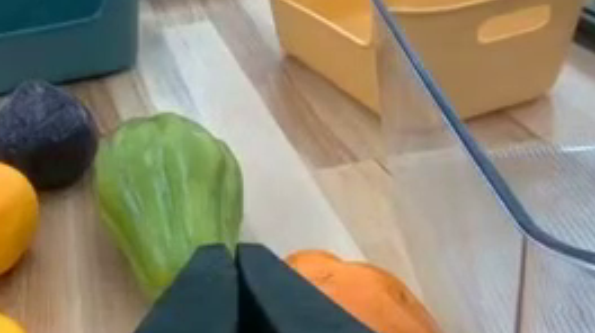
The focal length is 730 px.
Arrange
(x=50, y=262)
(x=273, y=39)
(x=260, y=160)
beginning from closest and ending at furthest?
1. (x=50, y=262)
2. (x=260, y=160)
3. (x=273, y=39)

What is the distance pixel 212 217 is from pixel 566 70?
0.972ft

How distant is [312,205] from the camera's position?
386 mm

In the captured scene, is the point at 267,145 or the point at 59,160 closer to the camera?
the point at 59,160

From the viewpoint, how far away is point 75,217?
38.1cm

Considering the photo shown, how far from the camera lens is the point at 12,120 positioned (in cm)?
38.1

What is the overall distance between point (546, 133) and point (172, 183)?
0.748ft

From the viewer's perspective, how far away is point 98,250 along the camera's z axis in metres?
0.354

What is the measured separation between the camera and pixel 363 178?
406 mm

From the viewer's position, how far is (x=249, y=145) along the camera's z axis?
442 mm

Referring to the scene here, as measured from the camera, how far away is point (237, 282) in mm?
92

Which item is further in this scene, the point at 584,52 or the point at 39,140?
the point at 584,52

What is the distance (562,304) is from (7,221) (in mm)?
227

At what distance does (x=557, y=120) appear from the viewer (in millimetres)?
454

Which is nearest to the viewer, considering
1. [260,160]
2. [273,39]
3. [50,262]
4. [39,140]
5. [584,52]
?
[50,262]

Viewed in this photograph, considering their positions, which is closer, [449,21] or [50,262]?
[50,262]

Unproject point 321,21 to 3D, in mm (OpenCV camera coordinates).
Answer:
(13, -91, 470)

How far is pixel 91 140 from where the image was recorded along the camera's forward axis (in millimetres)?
395

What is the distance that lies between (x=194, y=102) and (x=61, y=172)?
0.129 meters

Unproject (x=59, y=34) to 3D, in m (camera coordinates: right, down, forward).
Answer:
(-0.169, -0.094, 0.502)

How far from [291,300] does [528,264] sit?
0.122 m

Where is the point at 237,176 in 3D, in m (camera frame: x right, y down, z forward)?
(-0.029, 0.005, 0.342)

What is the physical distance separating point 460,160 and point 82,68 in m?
0.362
